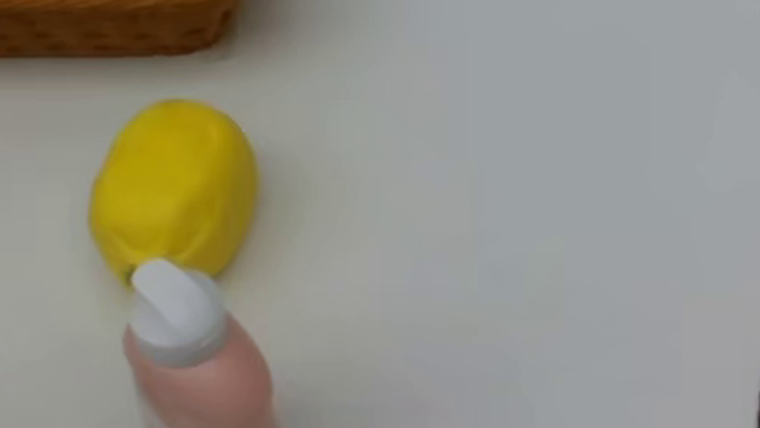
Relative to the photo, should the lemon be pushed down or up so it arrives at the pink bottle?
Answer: Down
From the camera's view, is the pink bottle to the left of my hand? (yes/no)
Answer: Yes
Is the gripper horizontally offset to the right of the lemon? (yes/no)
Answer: Yes
